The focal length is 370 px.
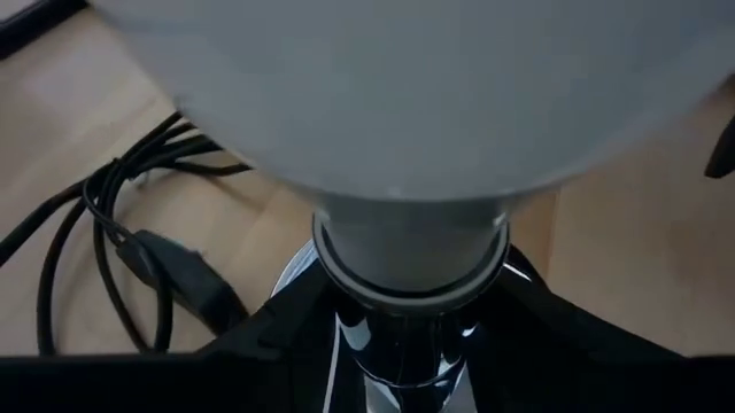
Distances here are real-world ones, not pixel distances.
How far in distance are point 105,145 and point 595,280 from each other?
9.67 inches

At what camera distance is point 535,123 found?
4.1cm

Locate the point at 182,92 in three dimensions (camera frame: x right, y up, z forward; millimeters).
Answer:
(-24, 15, 46)

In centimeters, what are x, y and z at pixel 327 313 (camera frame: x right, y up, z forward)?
(-0.9, -2.3, 8.3)

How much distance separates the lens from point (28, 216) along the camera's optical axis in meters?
0.178

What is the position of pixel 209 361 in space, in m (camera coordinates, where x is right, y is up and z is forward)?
(-0.015, -0.015, 0.035)

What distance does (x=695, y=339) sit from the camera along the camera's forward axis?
112mm

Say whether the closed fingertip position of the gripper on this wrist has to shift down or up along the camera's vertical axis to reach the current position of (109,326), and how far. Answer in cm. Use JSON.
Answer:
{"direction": "down", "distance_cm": 2.5}

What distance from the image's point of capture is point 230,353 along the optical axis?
0.040m

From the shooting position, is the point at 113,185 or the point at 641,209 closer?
the point at 641,209

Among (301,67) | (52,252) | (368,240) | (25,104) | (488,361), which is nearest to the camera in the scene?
(301,67)

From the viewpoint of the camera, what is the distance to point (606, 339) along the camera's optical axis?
2.40 inches

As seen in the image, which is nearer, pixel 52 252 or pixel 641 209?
pixel 641 209

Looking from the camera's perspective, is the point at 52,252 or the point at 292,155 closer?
the point at 292,155

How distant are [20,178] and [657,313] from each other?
0.955 ft

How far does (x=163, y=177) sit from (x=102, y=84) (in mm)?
103

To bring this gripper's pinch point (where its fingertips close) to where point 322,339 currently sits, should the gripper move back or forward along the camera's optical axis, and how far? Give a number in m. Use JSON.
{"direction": "back", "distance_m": 0.030}

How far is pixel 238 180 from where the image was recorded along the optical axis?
0.183 m

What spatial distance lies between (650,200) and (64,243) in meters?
0.253

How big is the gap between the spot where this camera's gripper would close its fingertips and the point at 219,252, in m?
0.089

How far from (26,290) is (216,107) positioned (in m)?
0.179

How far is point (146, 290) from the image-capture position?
0.145m

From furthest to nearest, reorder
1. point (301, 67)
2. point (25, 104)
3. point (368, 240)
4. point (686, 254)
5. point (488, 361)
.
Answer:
point (25, 104) > point (686, 254) > point (488, 361) > point (368, 240) > point (301, 67)

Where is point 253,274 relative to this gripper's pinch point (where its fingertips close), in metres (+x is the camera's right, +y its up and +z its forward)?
(-0.057, -0.007, 0.041)

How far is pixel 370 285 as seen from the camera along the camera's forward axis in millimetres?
75

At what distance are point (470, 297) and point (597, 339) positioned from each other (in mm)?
22

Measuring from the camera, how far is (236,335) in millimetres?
62
